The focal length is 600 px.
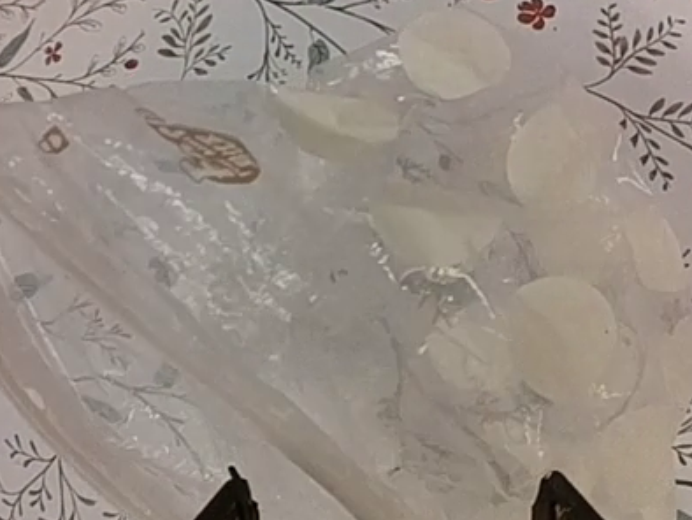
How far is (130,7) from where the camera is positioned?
283 millimetres

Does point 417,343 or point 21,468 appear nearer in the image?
point 417,343

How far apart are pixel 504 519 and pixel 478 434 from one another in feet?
0.12

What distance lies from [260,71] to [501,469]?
0.20 meters

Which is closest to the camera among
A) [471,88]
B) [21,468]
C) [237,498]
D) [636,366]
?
[237,498]

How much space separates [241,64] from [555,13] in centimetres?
14.5

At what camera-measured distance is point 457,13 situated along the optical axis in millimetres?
245

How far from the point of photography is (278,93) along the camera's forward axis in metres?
0.25

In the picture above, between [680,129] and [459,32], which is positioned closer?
[680,129]

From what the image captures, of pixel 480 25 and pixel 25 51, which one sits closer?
pixel 480 25

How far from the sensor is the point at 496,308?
0.730 ft

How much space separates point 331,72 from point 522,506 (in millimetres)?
199

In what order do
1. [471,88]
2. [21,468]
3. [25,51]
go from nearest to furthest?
[471,88] → [21,468] → [25,51]

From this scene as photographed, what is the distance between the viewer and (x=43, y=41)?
0.967 feet

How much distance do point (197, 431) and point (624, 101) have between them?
229 mm

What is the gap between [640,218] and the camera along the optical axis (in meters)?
0.22

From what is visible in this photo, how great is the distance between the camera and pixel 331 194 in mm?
241

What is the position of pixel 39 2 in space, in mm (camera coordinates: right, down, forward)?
(-184, -146, 299)

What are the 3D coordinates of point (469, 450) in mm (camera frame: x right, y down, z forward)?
(46, 74, 220)

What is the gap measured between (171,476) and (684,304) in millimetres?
227

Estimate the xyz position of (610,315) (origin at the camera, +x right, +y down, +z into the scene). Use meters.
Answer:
(0.102, 0.023, 0.218)

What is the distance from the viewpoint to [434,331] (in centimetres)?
22.6

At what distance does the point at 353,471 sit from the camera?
22.4 cm
